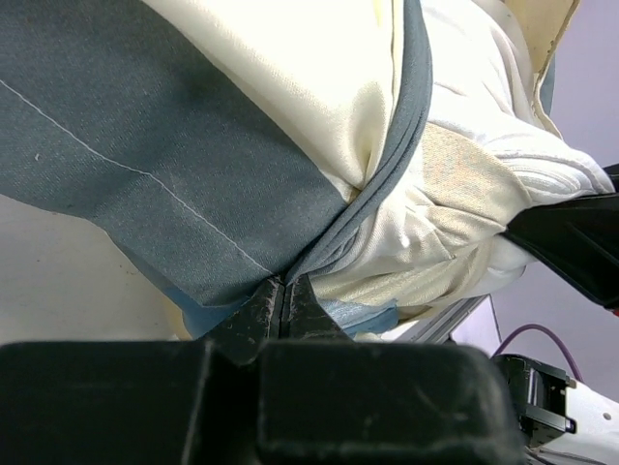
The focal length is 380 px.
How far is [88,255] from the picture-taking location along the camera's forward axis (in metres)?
0.23

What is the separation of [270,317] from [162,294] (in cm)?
18.5

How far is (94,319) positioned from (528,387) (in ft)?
1.33

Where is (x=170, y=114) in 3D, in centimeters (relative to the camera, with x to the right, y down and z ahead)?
(-4.0, -3.7, 11.5)

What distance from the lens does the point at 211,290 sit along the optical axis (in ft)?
0.42

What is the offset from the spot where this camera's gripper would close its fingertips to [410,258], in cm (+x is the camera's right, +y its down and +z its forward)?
(4.9, -0.8, 0.3)

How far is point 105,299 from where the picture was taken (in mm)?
233

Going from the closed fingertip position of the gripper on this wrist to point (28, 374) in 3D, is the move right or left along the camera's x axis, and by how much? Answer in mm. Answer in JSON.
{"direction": "left", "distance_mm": 19}

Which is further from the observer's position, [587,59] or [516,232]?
[587,59]

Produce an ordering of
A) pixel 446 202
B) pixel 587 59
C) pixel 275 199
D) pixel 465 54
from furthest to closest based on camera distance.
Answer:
pixel 587 59 > pixel 465 54 > pixel 446 202 > pixel 275 199

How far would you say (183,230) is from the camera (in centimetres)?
12.4

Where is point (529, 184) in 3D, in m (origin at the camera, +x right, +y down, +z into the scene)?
(0.103, -0.023, 0.170)

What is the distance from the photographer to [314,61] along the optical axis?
0.10 metres

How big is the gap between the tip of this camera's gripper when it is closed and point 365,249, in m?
0.03

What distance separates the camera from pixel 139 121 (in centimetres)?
11.4

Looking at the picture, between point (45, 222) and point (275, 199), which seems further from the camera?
point (45, 222)

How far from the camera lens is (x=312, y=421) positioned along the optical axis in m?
0.03

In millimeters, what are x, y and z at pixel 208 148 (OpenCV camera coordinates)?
(-29, -27, 119)

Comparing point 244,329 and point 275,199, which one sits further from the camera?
point 275,199

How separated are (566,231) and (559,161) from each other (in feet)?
0.13

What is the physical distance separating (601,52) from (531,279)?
0.35 meters

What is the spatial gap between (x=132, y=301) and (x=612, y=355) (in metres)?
0.71

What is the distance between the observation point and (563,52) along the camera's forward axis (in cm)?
55.6

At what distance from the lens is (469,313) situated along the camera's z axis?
0.63 meters

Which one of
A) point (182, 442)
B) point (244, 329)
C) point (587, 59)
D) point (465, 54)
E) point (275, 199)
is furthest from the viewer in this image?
point (587, 59)

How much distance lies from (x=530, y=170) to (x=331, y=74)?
11.3 cm

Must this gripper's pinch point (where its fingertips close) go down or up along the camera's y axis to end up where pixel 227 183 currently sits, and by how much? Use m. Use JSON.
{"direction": "up", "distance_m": 0.033}
